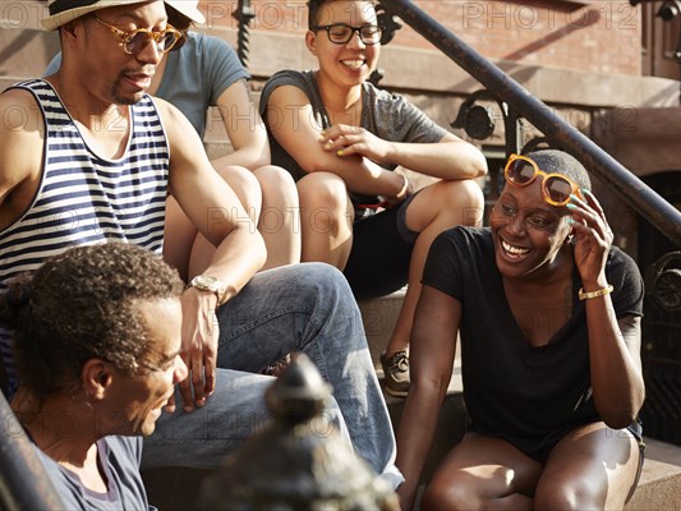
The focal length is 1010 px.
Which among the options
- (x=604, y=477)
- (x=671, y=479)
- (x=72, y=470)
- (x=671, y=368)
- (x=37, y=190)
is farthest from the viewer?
(x=671, y=368)

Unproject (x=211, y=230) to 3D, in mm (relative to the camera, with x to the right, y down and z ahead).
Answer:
(-350, -68, 2735)

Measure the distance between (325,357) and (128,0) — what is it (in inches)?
39.0

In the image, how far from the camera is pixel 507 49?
327 inches

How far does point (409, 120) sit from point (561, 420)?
1.32m

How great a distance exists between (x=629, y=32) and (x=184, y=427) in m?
7.72

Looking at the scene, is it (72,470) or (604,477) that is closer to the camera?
(72,470)

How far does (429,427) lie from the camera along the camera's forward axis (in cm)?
293

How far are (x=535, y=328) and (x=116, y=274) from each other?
1.55 meters

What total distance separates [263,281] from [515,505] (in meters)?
0.94

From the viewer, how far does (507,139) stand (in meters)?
3.81

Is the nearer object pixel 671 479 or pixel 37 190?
pixel 37 190

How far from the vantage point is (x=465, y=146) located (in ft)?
11.7

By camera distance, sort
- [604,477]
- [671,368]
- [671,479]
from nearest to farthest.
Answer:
[604,477]
[671,479]
[671,368]

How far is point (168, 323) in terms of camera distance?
1.97 metres

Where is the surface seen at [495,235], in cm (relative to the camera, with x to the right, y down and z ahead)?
(47, -6, 308)

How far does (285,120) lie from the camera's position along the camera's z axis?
3.59 metres

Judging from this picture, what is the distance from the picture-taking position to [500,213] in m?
3.04

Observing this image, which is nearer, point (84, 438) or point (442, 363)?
point (84, 438)

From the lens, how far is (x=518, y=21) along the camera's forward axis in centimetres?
829

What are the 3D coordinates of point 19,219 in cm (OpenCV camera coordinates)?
(-75, -9, 235)

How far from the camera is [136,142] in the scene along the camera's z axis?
257 cm

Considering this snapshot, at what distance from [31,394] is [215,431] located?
0.52 meters
